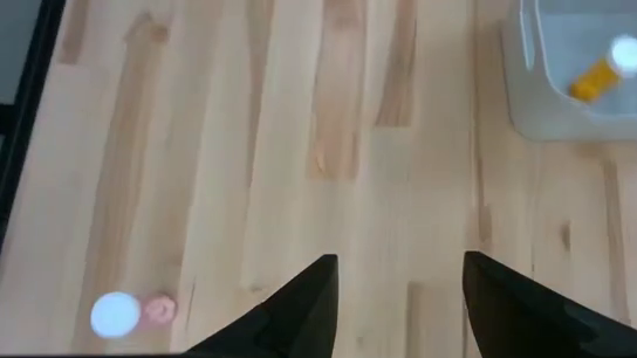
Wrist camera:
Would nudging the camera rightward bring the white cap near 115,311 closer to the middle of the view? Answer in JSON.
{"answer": "no"}
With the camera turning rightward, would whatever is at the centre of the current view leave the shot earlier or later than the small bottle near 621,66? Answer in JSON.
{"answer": "earlier"}
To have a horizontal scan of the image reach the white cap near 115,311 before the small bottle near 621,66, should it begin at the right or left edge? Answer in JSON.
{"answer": "left"}
